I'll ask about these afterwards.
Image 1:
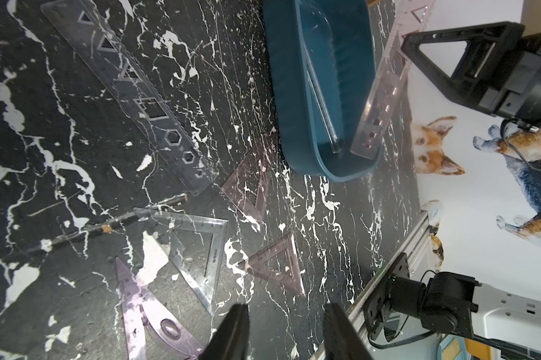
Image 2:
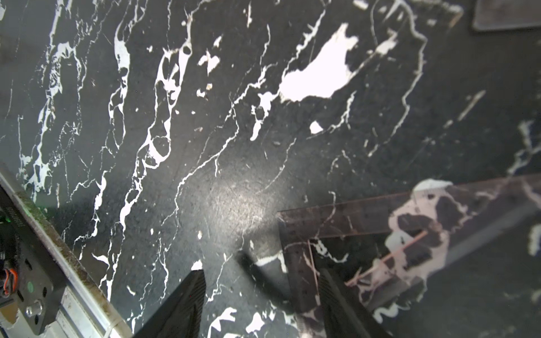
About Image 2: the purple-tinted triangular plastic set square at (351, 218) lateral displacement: 0.043 m right
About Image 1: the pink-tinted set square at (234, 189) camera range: 0.255 m
